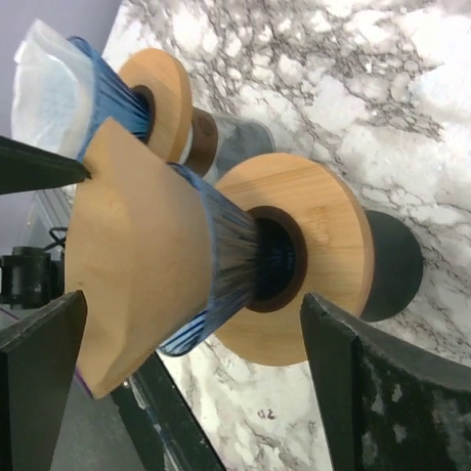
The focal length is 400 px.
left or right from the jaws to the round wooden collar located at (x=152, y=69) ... left
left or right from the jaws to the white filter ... left
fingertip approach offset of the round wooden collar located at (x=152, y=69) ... 23.1 cm
